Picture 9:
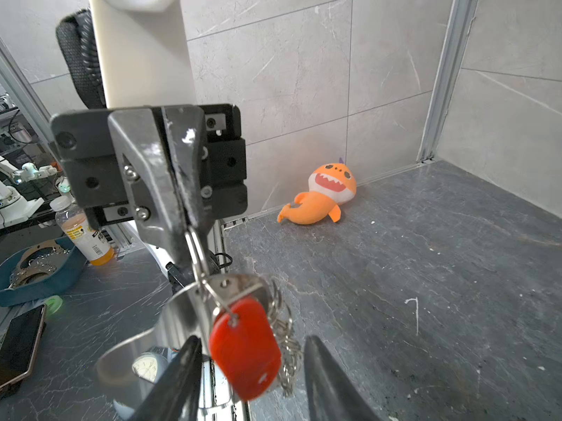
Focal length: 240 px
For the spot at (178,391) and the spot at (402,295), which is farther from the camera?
The spot at (402,295).
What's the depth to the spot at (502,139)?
0.660 m.
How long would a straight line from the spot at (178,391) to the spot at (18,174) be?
1.270 m.
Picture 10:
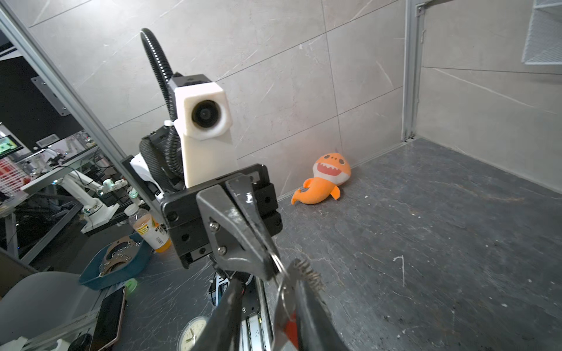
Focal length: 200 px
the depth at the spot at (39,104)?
0.614 m.
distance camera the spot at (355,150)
0.822 m.
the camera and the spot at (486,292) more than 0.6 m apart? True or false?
False.
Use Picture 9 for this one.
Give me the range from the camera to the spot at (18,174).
0.815 m.
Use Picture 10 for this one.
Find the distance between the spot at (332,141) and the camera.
0.781 m.
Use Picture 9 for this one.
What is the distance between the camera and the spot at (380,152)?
0.819 m.
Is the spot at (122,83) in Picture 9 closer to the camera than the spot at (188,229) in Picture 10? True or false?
True.
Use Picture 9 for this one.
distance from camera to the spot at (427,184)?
0.712 m.
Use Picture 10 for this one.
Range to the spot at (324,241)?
0.550 m.
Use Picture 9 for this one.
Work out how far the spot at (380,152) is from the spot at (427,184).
0.176 m.
